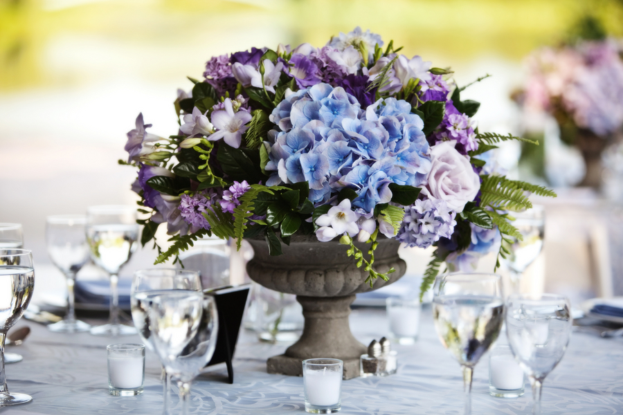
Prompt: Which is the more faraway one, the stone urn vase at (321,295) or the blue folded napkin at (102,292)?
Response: the blue folded napkin

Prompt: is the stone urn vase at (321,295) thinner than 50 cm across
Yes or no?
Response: yes

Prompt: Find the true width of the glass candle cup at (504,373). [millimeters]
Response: roughly 42 mm

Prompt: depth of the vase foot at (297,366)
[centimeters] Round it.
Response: roughly 133 cm

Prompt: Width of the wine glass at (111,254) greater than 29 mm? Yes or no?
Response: yes

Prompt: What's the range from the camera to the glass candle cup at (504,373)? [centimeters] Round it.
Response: roughly 125 cm

